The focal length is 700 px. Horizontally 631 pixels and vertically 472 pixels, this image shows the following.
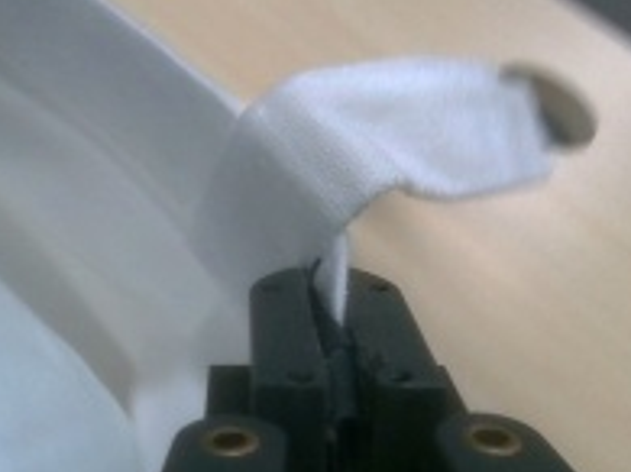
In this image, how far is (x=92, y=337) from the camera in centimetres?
16.6

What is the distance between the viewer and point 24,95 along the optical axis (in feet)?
0.56

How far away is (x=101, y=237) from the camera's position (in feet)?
0.55

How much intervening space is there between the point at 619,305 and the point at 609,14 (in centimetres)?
154.9

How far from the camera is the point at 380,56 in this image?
289 millimetres

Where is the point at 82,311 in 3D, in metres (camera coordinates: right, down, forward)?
(-0.057, 0.019, 0.167)

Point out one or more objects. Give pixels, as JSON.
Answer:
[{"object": "white strap", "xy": [376, 134]}]

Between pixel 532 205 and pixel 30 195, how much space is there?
0.18 metres

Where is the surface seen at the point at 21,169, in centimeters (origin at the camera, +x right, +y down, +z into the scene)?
(-7.5, -1.7, 17.4)

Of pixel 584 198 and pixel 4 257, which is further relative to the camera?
pixel 584 198

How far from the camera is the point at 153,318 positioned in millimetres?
163

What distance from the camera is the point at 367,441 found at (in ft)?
0.25

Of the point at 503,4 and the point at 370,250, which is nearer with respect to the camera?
the point at 370,250

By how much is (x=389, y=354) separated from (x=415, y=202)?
0.17m

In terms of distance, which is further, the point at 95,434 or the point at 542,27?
the point at 542,27

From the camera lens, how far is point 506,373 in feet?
0.72

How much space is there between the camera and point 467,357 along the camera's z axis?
0.22 meters

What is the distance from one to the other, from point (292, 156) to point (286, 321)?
0.04 metres
